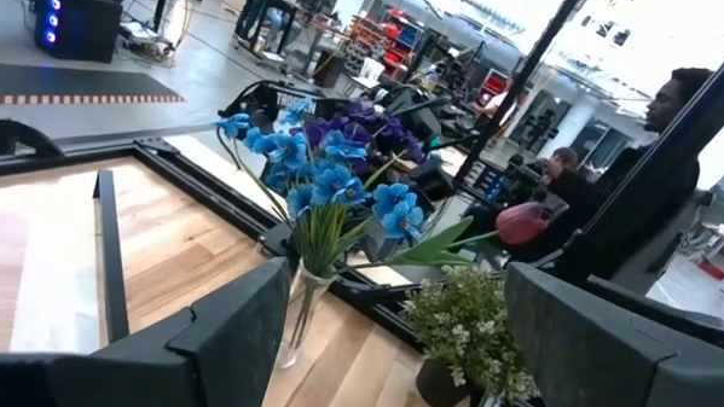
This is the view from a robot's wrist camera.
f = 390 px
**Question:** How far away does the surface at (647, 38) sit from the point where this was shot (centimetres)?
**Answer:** 393.6

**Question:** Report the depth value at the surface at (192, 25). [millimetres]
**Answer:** 4994

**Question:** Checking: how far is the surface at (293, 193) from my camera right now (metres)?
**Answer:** 0.353

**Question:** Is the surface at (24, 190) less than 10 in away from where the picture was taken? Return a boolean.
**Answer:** false

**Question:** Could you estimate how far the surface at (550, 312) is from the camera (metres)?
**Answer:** 0.084

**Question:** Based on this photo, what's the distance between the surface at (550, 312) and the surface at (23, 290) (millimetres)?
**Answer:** 322

